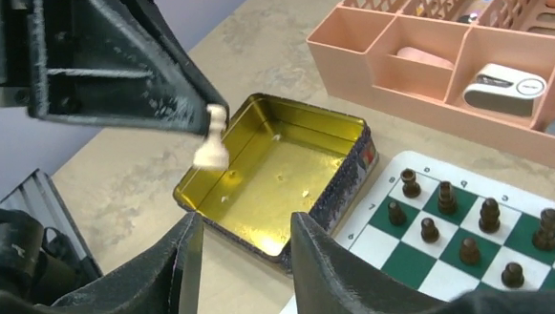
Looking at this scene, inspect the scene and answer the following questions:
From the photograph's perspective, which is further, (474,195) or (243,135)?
(243,135)

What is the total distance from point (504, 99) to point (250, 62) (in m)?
0.378

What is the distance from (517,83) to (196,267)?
0.365 meters

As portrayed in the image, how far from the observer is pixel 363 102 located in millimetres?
507

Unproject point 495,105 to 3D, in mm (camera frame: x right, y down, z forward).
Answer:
(201, -47, 400)

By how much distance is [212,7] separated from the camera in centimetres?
78.3

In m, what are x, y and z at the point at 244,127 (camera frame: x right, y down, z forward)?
(-0.043, -0.037, 0.528)

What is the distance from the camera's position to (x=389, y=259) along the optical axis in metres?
0.385

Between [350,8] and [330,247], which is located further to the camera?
[350,8]

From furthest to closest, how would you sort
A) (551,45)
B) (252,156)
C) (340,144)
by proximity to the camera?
(252,156)
(340,144)
(551,45)

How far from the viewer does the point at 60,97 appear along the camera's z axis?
189mm

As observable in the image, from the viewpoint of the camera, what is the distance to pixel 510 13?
17.99 inches

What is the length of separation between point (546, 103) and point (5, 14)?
398 millimetres

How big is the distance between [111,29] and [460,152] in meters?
0.360

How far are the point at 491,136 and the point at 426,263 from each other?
138mm

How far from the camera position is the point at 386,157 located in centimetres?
45.6

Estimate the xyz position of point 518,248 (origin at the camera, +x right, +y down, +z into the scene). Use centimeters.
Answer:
(19.9, 7.6, 35.1)

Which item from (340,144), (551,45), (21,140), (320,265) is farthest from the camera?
(21,140)

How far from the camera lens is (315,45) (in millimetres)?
480

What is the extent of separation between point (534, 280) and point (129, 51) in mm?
339

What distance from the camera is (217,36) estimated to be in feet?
2.447

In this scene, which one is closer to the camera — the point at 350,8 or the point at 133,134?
the point at 350,8

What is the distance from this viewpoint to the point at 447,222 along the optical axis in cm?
38.6
